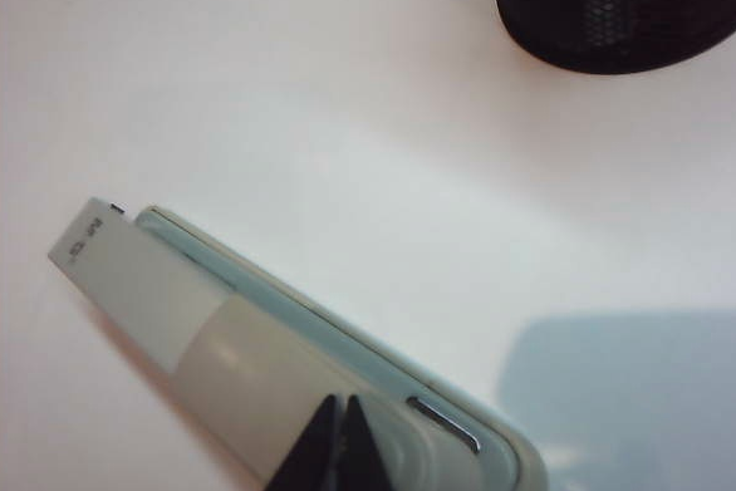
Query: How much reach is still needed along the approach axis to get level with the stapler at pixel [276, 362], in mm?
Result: 19
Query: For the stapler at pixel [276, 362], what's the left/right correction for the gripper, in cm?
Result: 1.6 left
